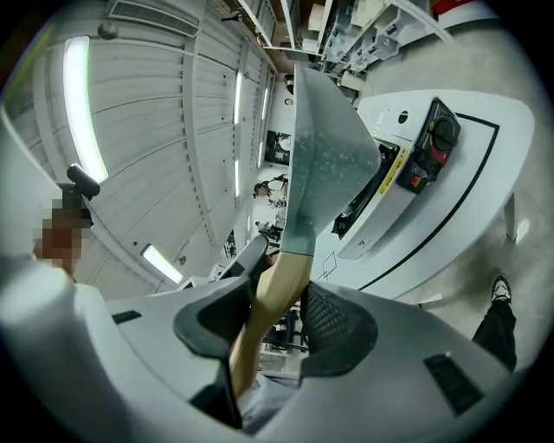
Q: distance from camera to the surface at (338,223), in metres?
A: Roughly 0.291 metres from the viewpoint.
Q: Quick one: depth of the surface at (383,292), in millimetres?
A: It's about 202 millimetres away.
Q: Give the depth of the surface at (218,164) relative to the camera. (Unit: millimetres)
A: Close to 3327 millimetres.
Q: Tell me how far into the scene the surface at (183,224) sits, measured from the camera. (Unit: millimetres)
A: Roughly 2513 millimetres.
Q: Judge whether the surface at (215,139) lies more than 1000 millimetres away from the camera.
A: Yes
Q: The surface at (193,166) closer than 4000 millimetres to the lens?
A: Yes
